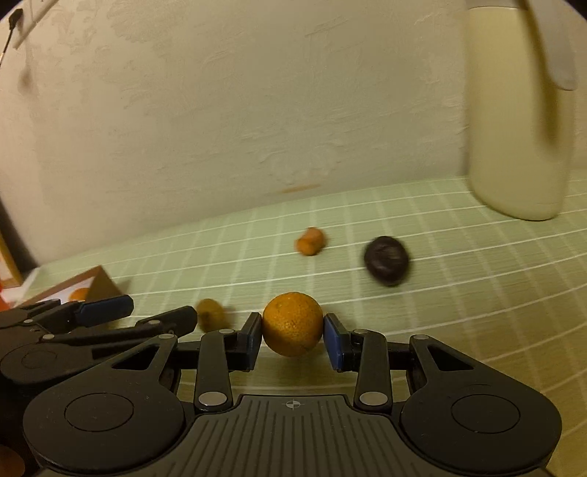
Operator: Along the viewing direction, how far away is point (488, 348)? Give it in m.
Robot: Roughly 0.137 m.
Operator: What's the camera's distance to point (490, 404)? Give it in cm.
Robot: Roughly 4.6 cm.
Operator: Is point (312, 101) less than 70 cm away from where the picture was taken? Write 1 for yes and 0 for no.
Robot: 1
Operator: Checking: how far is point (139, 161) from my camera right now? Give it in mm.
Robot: Roughly 354 mm.
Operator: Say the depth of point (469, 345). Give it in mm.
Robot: Roughly 145 mm.
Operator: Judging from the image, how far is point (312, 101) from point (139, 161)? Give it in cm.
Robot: Roughly 26.7 cm.
